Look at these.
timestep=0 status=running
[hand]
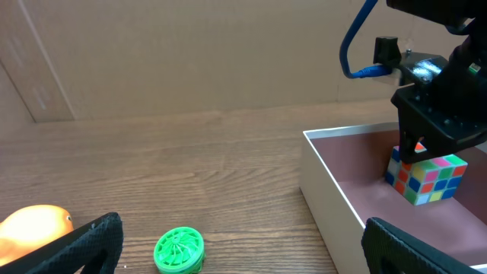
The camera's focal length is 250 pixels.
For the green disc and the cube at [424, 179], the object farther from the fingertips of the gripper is the cube.
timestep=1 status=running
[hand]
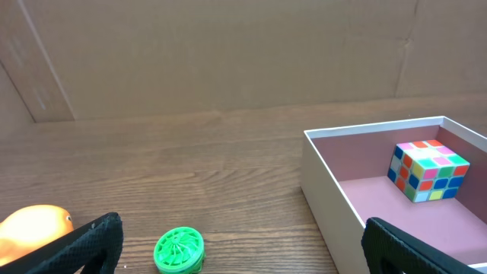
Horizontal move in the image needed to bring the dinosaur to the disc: right.
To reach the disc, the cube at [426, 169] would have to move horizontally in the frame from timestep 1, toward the left.
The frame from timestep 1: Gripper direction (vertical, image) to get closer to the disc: down.
